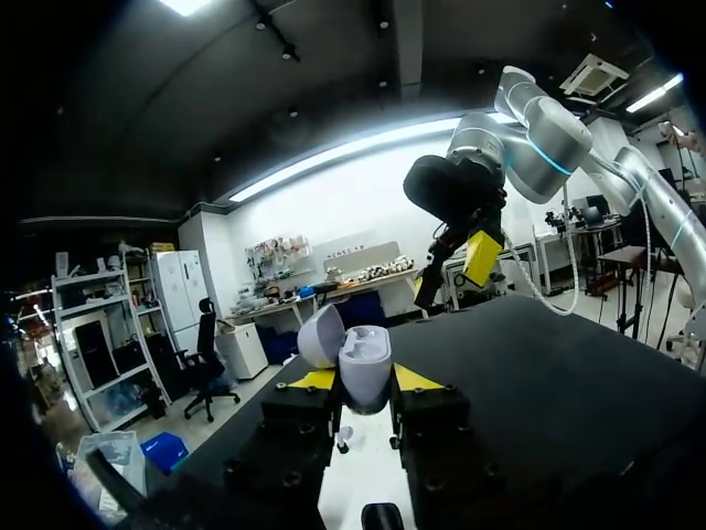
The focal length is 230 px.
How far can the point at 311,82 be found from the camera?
2.020 meters

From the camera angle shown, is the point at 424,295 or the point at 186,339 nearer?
the point at 424,295

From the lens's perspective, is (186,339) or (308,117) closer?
(186,339)

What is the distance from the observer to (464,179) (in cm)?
22.7

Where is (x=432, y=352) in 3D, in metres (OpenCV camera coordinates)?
(0.126, 0.148, 0.434)

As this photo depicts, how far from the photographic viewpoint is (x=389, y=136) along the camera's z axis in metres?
2.557

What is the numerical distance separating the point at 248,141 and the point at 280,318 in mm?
2707

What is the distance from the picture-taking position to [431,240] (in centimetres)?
296.7

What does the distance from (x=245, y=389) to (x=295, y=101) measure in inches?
139.30

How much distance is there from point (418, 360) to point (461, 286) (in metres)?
2.425

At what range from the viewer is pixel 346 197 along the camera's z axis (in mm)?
3136

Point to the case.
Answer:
(364, 364)

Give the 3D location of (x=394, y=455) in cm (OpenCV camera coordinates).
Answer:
(2.6, 18.6, 19.1)

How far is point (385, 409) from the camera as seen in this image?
282 millimetres

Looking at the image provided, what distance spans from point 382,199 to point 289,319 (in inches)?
83.49

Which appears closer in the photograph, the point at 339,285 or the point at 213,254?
the point at 339,285

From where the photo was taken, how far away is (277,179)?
9.464 ft

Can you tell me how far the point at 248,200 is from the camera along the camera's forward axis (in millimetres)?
3402
